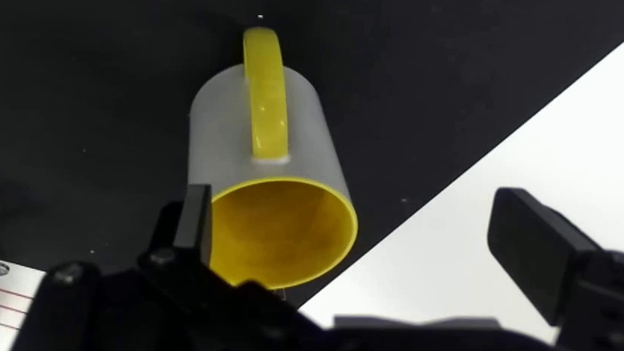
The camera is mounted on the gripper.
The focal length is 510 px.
estimated depth of the spot at pixel (271, 131):
21 cm
the spot at pixel (137, 151) vs the black mat at (37, 58) farther:
the spot at pixel (137, 151)
dist the spot at pixel (266, 198) to the black mat at (37, 58):
15 cm
which farther the white mug at (270, 166) or the spot at pixel (15, 297):
the spot at pixel (15, 297)
the spot at pixel (291, 5) depth:
26 cm
